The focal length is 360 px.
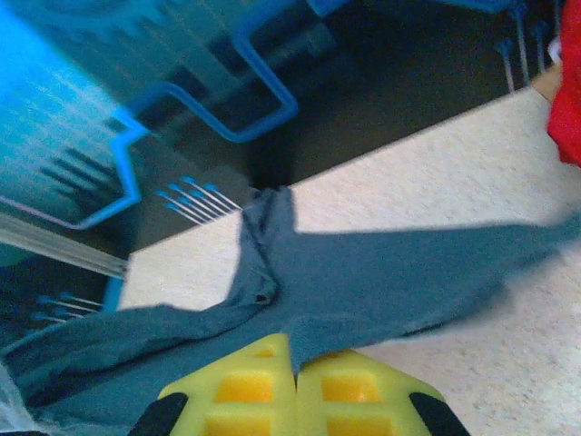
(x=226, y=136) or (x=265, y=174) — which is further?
(x=265, y=174)

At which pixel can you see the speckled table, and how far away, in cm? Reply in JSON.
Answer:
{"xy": [472, 173], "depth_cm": 47.7}

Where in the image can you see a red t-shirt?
(567,100)

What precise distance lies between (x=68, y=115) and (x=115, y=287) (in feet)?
1.758

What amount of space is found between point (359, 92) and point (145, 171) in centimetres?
38.6

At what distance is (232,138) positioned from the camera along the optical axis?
22.13 inches

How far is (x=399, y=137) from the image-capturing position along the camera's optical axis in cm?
56.0

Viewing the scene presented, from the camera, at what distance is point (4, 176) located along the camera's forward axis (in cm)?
63.0

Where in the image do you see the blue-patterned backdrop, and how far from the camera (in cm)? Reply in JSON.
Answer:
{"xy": [109, 100], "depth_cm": 49.4}

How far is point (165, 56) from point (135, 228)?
1.501 ft

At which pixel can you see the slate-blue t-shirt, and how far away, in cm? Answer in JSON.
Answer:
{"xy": [381, 282], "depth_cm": 48.0}

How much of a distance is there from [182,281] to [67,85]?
40.8cm

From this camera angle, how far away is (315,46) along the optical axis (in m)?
0.431

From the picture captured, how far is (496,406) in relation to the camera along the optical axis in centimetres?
35.9

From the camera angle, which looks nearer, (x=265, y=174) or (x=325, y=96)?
(x=325, y=96)

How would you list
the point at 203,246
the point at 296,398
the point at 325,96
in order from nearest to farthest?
the point at 296,398
the point at 325,96
the point at 203,246

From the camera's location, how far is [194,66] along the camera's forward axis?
0.452 metres

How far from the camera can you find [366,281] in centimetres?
49.3

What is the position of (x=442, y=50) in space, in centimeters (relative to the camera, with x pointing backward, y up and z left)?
(-43.6, 21.2, -18.6)

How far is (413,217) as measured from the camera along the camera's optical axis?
499 millimetres

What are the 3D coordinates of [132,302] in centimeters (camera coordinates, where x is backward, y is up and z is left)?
(-80.1, -18.4, 36.0)
